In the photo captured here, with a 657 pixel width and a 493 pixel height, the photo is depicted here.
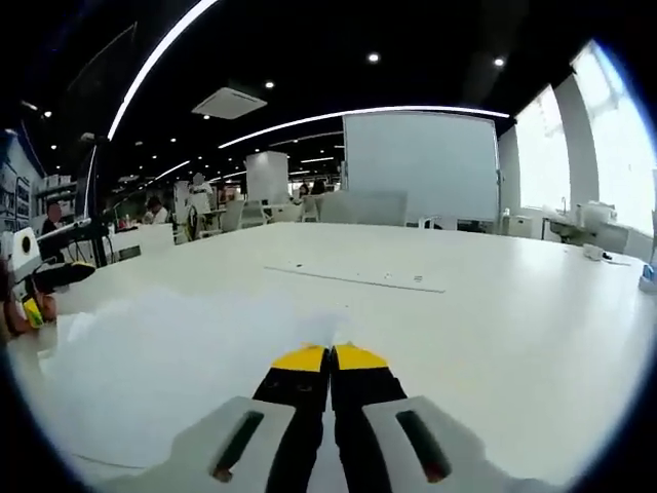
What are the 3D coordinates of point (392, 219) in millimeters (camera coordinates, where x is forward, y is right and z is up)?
(951, 290, 139)

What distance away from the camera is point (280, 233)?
0.76m

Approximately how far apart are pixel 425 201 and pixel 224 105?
126.46 inches

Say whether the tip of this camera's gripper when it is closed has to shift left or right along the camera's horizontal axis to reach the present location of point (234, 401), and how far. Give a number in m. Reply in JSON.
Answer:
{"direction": "left", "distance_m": 0.043}

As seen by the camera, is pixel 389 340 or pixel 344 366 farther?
pixel 389 340

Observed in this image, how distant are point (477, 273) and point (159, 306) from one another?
0.49 metres

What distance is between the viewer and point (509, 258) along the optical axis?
380 mm

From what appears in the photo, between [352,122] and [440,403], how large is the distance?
1259 mm

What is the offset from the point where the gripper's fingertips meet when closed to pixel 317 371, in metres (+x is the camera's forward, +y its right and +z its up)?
(-0.050, -0.016, 0.006)

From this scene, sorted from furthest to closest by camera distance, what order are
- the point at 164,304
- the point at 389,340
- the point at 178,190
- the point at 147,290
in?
the point at 178,190, the point at 147,290, the point at 164,304, the point at 389,340

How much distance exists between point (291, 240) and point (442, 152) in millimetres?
955

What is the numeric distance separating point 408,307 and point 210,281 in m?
0.29

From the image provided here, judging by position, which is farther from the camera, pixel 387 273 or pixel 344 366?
pixel 387 273

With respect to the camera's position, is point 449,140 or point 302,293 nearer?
point 302,293

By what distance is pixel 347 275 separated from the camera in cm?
33.2

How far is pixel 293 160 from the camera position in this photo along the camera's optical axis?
474.7cm

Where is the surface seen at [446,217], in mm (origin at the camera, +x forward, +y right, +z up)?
(1057, 643, 179)

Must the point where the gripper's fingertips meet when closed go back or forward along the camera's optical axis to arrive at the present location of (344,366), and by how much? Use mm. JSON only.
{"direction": "back", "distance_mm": 45}

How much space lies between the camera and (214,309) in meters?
0.22

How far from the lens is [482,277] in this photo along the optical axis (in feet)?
0.95

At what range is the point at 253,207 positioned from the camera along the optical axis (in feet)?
9.96

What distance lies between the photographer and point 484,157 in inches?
35.54

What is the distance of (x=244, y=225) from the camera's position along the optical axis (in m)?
3.01

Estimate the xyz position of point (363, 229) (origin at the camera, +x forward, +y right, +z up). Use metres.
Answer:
(0.815, 0.132, 0.077)

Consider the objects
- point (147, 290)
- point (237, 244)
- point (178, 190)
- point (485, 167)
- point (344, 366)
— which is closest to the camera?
point (344, 366)

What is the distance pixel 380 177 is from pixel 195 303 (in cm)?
108.2

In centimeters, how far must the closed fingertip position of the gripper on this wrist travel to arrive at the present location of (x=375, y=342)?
5.6
